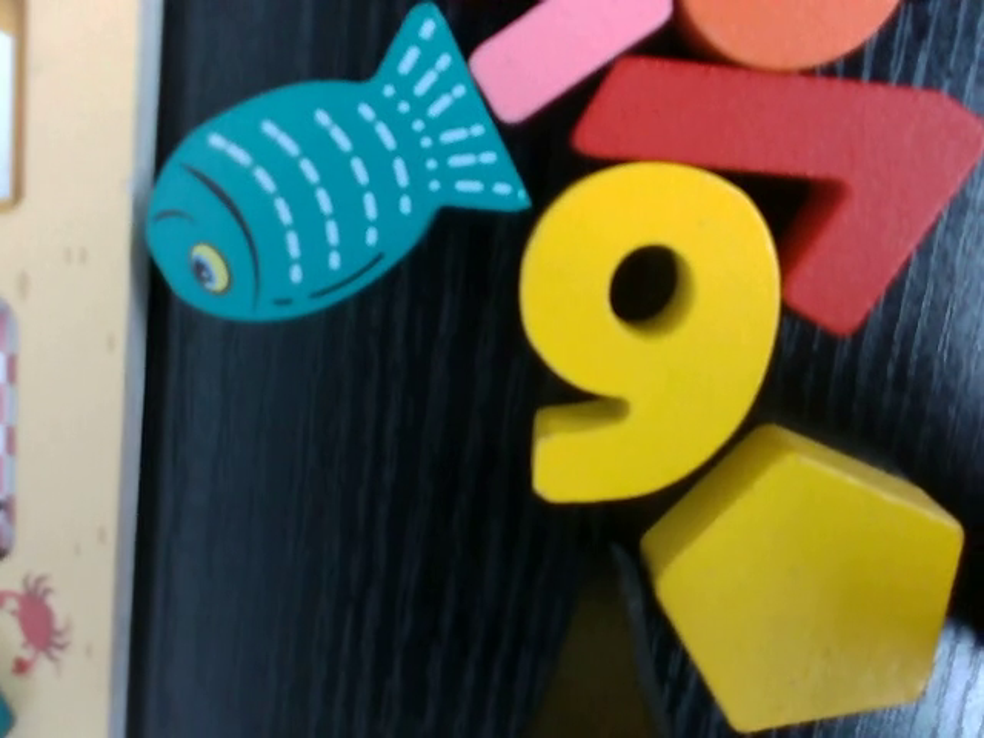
Input: If the teal fish were slid straight toward the yellow pentagon, would it move left or right across the image?
Output: right
Input: Moving sideways, through which edge could the teal fish leave the frame after the shorter trip: right or left?
Output: left
Input: If a scanner read this picture from top to bottom, which of the teal fish or the yellow pentagon would get scanned last?
Output: the yellow pentagon
